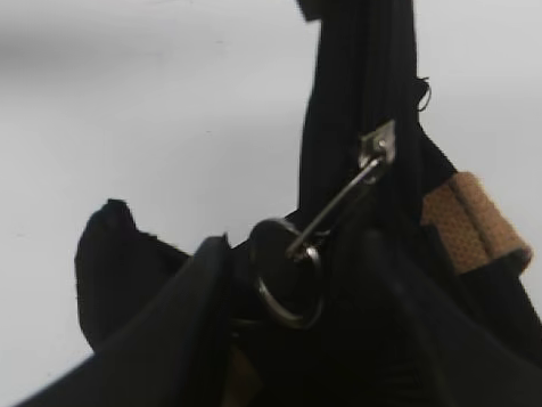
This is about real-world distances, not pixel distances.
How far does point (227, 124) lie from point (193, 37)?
84 mm

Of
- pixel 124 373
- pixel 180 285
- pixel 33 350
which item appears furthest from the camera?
pixel 33 350

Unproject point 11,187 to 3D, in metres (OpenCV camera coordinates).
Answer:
(-0.158, -0.010, 0.354)

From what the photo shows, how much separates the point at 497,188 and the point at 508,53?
125mm

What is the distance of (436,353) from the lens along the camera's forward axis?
7.7 cm

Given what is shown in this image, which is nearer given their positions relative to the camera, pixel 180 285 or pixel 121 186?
pixel 180 285

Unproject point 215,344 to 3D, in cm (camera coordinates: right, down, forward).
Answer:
(-1.0, 2.5, 10.1)

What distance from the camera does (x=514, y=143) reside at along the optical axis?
14.98 inches

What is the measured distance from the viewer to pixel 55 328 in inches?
12.48

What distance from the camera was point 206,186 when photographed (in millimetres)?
358

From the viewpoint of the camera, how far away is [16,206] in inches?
13.73

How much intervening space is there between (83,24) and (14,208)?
152mm

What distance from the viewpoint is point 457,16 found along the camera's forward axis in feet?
1.429

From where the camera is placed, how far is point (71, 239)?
0.340 meters

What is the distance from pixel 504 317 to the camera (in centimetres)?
10.9

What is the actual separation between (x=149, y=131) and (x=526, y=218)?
0.253 meters

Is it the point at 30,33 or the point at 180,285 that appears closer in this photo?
the point at 180,285
